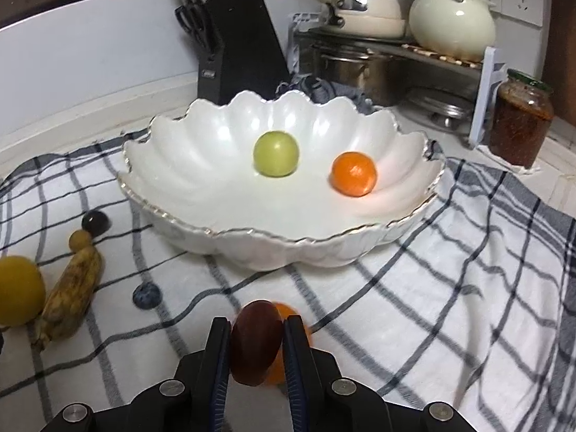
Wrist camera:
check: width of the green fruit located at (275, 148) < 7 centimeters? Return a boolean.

true

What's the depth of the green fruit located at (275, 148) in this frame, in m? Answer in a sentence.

In camera coordinates, the green fruit located at (275, 148) has a depth of 0.314 meters.

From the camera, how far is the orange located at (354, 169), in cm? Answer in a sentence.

The depth of the orange located at (354, 169) is 28.7 centimeters.

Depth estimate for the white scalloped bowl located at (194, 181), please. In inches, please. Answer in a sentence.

The camera is separated from the white scalloped bowl located at (194, 181) by 13.0 inches.

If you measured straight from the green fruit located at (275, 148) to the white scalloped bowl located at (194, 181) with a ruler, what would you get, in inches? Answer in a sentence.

The distance of the green fruit located at (275, 148) from the white scalloped bowl located at (194, 181) is about 3.6 inches.

